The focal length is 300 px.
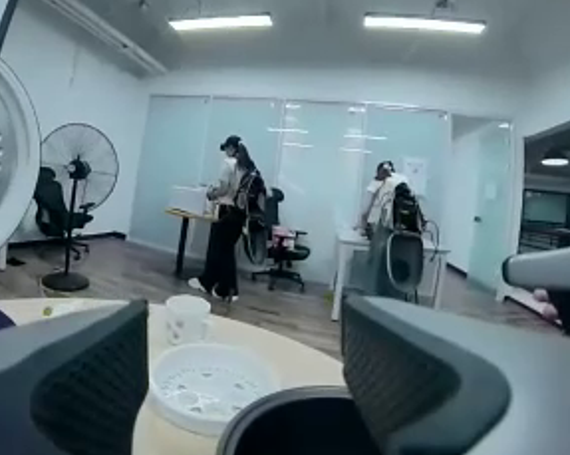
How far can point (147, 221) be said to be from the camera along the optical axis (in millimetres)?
4249

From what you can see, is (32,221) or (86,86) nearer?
(32,221)

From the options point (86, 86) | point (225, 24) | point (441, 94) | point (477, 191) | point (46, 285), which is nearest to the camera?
point (46, 285)

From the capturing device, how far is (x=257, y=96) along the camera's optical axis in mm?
3878

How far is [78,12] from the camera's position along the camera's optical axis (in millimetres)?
2185

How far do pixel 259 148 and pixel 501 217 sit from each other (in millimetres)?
3429

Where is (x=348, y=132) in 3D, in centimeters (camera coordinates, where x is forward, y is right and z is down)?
(375.8, 85.4, -121.9)

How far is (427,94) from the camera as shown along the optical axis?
11.696 feet

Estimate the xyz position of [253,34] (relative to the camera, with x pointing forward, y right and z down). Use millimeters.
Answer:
(3798, -422, -2840)

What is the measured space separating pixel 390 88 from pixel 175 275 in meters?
3.58

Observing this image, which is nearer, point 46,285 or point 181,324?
point 181,324

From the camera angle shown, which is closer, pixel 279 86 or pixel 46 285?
pixel 46 285

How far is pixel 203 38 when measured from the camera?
12.819 ft

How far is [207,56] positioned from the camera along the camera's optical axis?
12.916ft

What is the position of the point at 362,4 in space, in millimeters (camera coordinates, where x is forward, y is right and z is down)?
(3157, 1101, -2805)

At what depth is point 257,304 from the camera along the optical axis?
2.92 m

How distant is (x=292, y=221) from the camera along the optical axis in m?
3.93

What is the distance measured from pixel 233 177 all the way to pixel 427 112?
2721 millimetres

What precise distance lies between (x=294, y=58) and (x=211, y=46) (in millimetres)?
1354

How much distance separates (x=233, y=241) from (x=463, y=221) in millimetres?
3361

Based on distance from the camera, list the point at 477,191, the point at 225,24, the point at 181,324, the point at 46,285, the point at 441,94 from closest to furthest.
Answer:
the point at 181,324, the point at 46,285, the point at 225,24, the point at 441,94, the point at 477,191

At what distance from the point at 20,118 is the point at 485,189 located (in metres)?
4.92

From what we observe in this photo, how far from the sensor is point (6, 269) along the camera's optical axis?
2109 mm
